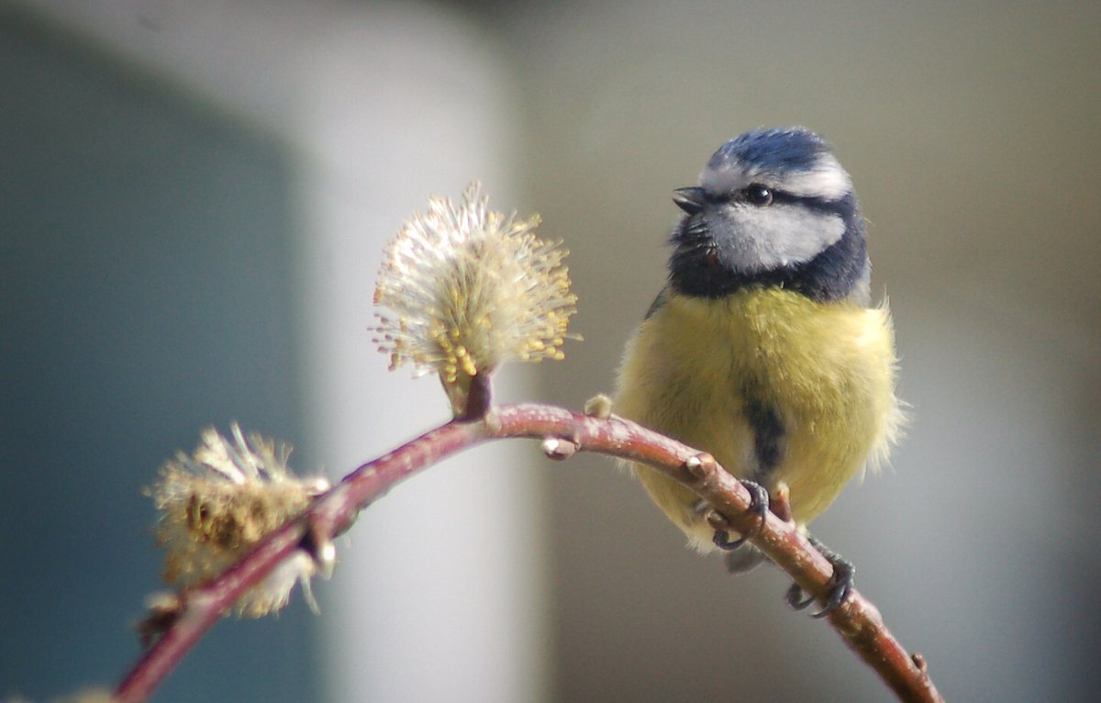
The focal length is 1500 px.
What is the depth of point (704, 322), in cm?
25.9
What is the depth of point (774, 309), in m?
0.258
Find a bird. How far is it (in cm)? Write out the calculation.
Location: (765, 341)
Opposite edges: (769, 130), (788, 599)
Span in the image = √((788 - 769)² + (599 - 130)²) = 469 px
Physical span ≈ 8.2 cm
Distance = focal length × physical span / span in the image = 1500 × 8.2 / 469 = 26.2 cm
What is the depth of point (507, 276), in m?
0.163
